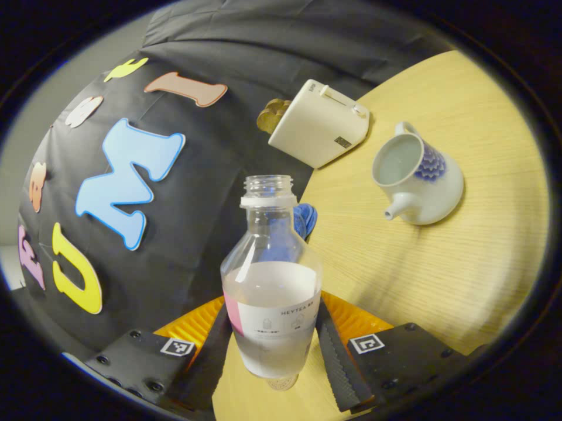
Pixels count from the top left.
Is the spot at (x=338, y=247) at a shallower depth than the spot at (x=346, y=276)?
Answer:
no
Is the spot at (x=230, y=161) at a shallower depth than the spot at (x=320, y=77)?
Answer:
yes
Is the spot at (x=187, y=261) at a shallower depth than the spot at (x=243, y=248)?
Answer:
no
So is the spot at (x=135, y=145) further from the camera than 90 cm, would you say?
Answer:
no
